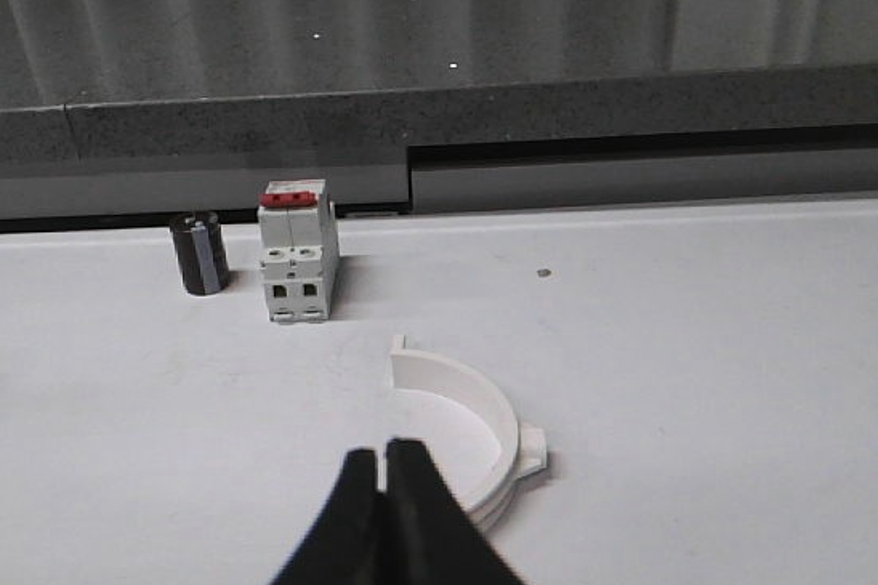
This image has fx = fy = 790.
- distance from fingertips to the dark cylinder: 38.9 cm
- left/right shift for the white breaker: left by 5.2 cm
